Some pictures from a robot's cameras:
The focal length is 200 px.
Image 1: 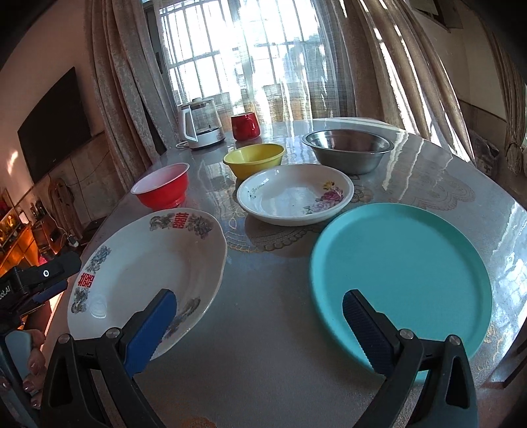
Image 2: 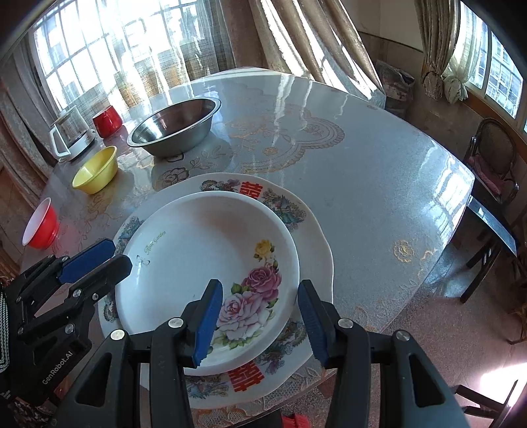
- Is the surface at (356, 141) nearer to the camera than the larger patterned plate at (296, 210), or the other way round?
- The larger patterned plate at (296, 210)
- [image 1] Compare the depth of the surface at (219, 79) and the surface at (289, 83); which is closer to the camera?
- The surface at (289, 83)
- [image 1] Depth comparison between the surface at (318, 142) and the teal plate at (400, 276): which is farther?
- The surface at (318, 142)
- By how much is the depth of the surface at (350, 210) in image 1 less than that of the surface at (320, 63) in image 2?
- 54 cm
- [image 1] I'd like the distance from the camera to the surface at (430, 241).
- 16 cm
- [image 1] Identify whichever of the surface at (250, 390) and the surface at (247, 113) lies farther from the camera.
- The surface at (247, 113)
